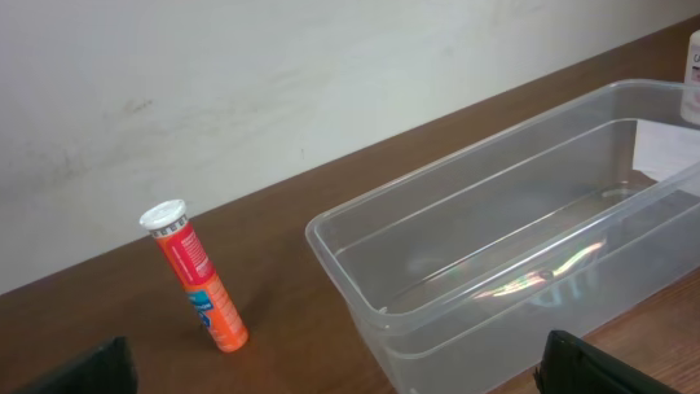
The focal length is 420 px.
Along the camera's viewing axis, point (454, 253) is 366 millimetres out.
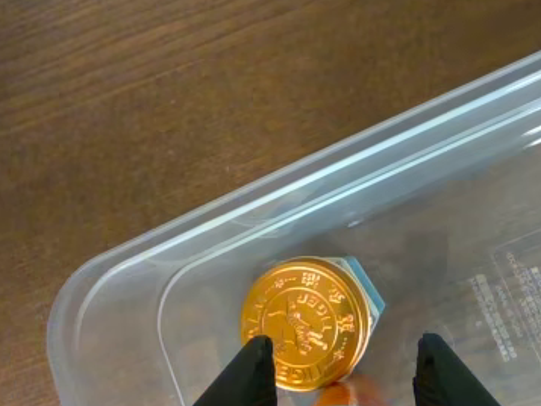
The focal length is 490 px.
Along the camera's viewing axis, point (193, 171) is 225 millimetres out.
